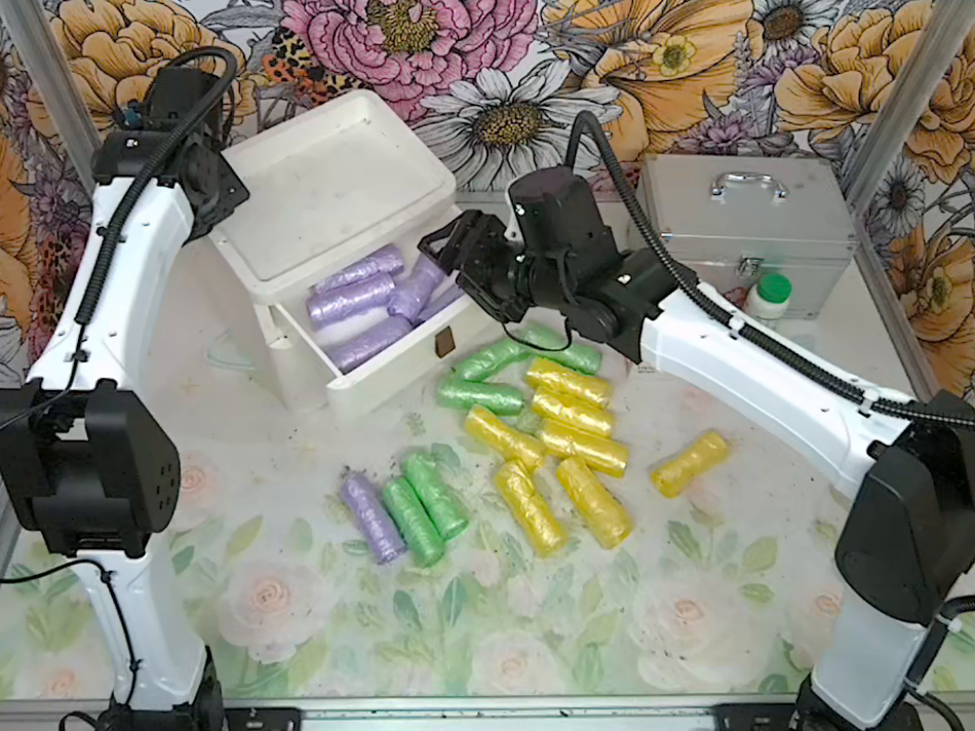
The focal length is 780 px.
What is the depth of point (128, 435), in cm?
48.7
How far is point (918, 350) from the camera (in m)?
1.116
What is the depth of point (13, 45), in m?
1.011
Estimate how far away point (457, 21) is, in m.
1.039
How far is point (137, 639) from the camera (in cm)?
59.2
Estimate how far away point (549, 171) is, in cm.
66.1
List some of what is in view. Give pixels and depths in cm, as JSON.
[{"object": "white drawer cabinet", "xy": [306, 180], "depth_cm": 93.3}, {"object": "white pulled-out drawer", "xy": [283, 317], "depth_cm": 81.6}, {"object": "white bottle green cap", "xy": [769, 299], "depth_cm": 100.0}, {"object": "silver metal case", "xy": [714, 212], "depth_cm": 101.4}]
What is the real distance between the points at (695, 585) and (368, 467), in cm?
39.5
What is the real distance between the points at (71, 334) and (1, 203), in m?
0.562
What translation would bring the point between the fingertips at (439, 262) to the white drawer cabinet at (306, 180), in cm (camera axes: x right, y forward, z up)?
-16.1, 10.6, 9.9
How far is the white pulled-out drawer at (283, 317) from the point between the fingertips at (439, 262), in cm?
17.3
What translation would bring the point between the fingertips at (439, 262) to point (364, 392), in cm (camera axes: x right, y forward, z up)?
-7.3, -5.3, -13.0
